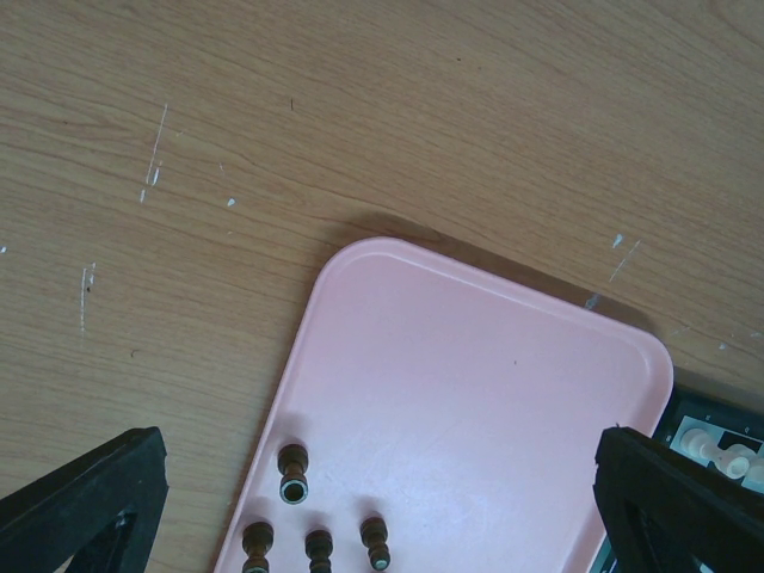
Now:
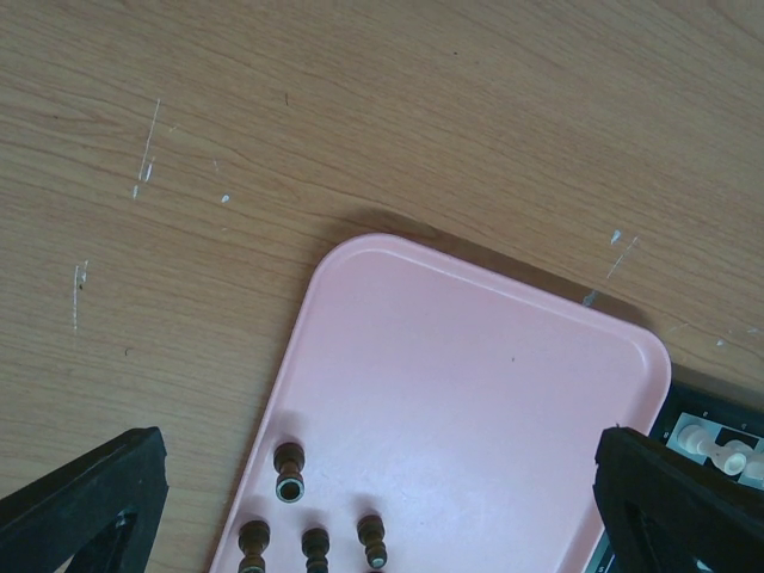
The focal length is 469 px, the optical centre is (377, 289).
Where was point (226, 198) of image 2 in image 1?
[232, 202]
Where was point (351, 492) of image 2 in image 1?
[354, 494]
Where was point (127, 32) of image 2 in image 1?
[135, 39]
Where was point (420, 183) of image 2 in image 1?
[424, 187]
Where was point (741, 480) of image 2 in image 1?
[744, 484]
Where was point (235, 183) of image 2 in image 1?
[241, 187]
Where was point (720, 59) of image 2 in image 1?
[721, 64]
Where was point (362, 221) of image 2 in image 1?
[366, 225]
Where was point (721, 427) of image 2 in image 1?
[724, 431]
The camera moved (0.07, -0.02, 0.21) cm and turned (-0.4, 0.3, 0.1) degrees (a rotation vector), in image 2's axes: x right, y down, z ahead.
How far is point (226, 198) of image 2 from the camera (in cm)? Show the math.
Match in image 1: (232, 202)
Lens distortion: small
Corrected for the turn = (232, 202) rotated by (0.4, -0.3, -0.1) degrees = (229, 199)
Disparity in x = 229 − 226 = 3 px, too small to triangulate
Estimated depth ≈ 22.2 cm
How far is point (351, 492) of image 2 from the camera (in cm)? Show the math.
Match in image 1: (354, 494)
Lens distortion: small
Corrected for the turn = (354, 494) rotated by (0.4, -0.3, -0.1) degrees = (352, 490)
Disparity in y = 490 − 492 = -2 px, too small to triangulate
Estimated depth ≈ 26.2 cm
